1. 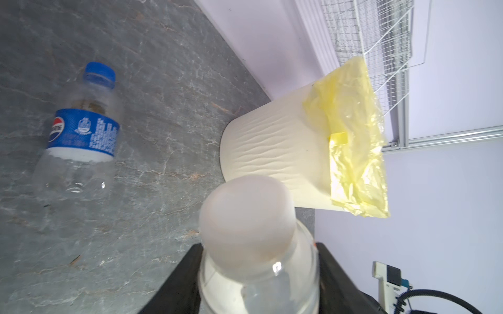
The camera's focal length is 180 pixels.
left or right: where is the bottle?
Left
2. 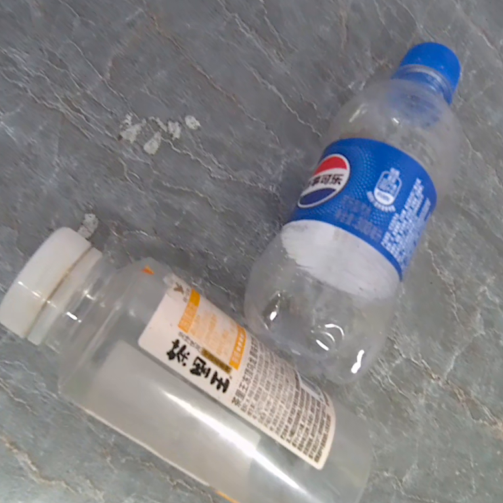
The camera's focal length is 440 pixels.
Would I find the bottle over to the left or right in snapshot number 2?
Left
